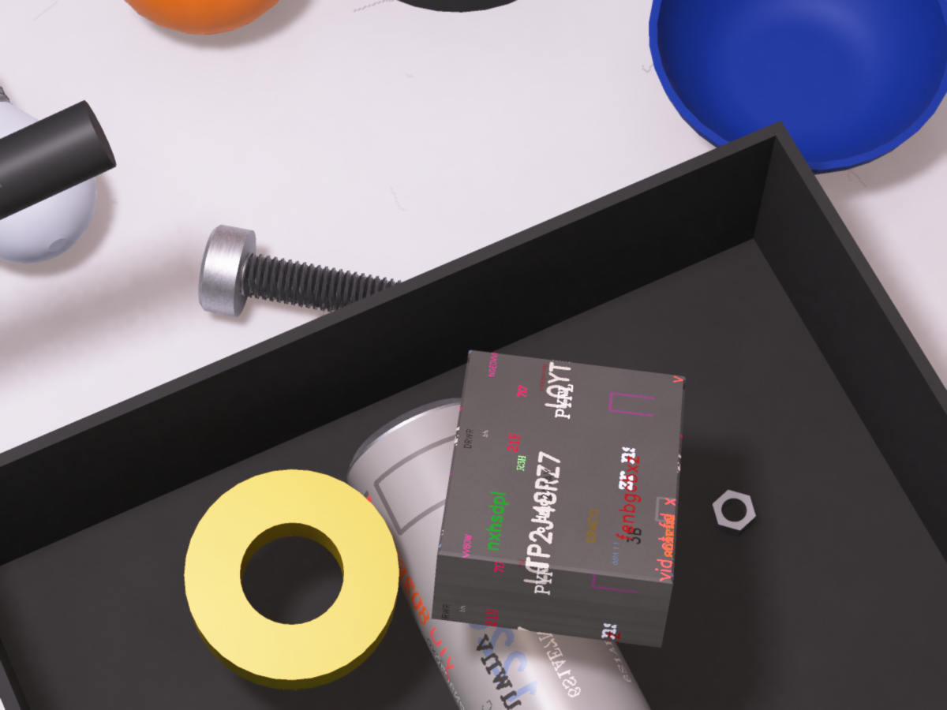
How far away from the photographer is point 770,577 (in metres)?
0.82

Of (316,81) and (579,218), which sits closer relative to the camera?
(579,218)

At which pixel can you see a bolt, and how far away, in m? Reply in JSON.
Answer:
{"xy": [272, 278], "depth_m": 0.848}

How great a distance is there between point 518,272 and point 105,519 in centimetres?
16.1

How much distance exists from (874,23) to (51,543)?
0.35 m

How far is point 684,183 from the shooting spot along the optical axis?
809 mm

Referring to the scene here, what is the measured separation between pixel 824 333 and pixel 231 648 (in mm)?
233

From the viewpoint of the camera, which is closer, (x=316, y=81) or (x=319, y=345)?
(x=319, y=345)

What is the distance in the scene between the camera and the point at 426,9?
3.011 ft

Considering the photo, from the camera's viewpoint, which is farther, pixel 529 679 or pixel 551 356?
pixel 551 356

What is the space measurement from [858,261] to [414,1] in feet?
0.71

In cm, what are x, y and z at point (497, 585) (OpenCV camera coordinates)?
(0.7, 6.6, 71.5)

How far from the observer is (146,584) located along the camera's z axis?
82.0 centimetres

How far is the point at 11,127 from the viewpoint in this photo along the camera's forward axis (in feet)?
2.77

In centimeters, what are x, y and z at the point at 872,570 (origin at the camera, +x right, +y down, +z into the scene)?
(13.2, 7.1, 82.2)

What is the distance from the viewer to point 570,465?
0.74 metres

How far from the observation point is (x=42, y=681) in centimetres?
80.6

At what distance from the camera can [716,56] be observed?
0.90m
